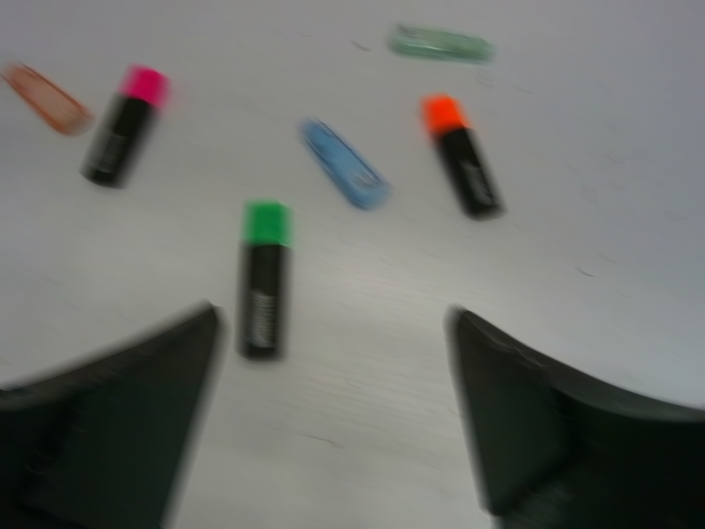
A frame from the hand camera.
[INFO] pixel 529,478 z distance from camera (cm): 8.6
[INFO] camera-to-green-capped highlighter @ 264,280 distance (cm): 27.0
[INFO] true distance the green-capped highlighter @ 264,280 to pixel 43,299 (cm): 14.7
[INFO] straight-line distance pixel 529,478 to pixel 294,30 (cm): 40.9
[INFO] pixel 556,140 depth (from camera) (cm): 34.2
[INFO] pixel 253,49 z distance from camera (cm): 37.7
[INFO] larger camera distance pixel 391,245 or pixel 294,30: pixel 294,30
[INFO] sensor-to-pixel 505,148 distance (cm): 33.7
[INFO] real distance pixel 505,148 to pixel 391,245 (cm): 12.7
